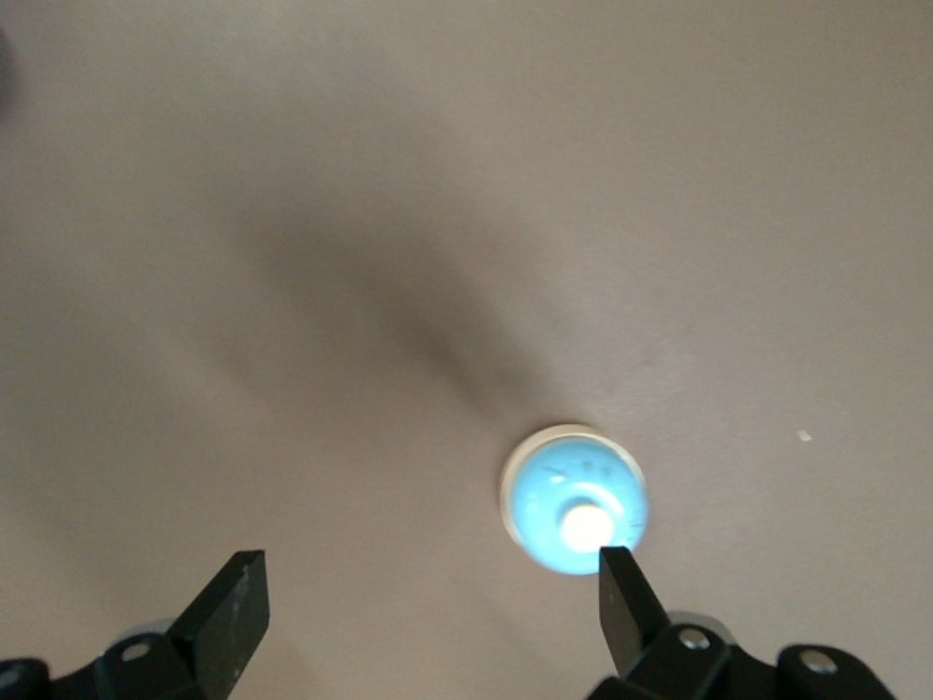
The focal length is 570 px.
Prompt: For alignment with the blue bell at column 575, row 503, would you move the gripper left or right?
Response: That's right.

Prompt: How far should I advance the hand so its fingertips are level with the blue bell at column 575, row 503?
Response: About 6.1 centimeters, forward only.

